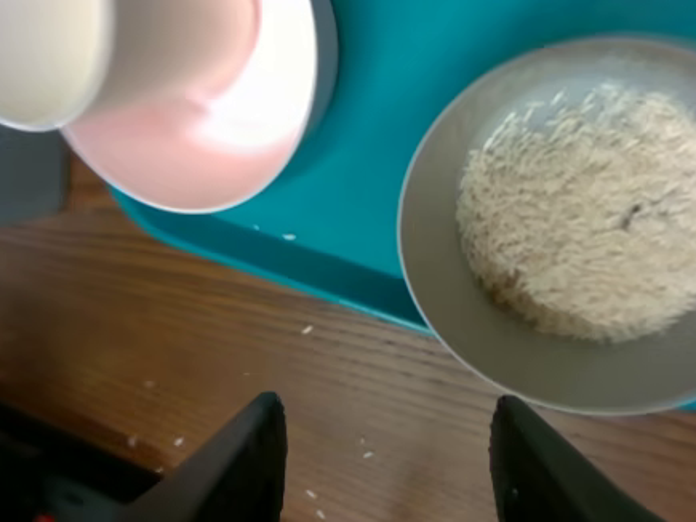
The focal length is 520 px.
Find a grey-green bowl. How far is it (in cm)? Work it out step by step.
Pixel: (648, 375)
Edges: (616, 37), (616, 413)
Size in pixels = 413 - 37 = 376 px
Actual size ≈ 12.4 cm
Depth = focal length * actual size / size in pixels = 520 * 12.4 / 376 = 17.1 cm
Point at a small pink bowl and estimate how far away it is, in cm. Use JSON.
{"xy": [189, 151], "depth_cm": 21.4}
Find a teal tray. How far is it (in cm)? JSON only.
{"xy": [445, 8], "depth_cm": 19.3}
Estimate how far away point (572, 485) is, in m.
0.062
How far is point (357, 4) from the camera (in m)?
0.202
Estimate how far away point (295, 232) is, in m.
0.243
